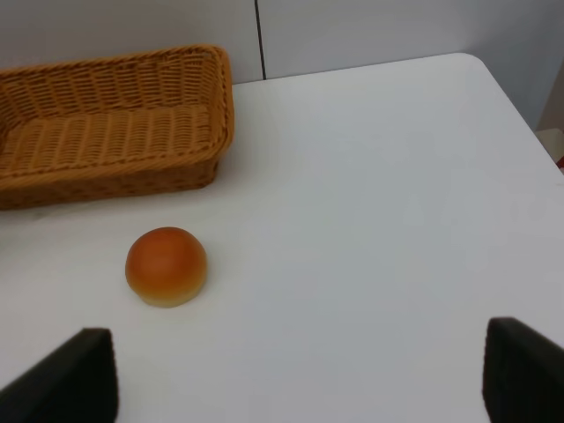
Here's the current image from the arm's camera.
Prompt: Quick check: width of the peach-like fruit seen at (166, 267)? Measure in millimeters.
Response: 66 mm.

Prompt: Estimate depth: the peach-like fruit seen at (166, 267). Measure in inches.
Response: 16.6 in.

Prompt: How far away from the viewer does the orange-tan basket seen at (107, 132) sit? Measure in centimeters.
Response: 60.4 cm.

